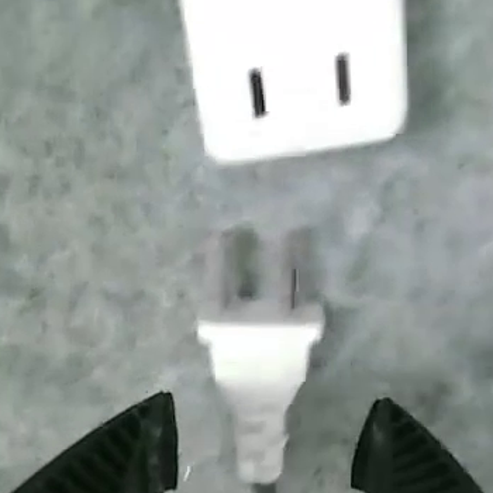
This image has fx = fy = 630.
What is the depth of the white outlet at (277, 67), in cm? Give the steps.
Physical span ≈ 3.1 cm
Edge pixels: (192, 69), (405, 66)
Apparent span = √((405 − 192)² + (69 − 66)²) = 213 px
Distance from the camera = focal length × physical span / apparent span = 630 × 3.1 / 213 = 9.2 cm
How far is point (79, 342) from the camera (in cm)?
14.1
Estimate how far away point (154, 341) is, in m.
0.139
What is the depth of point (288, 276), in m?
0.129
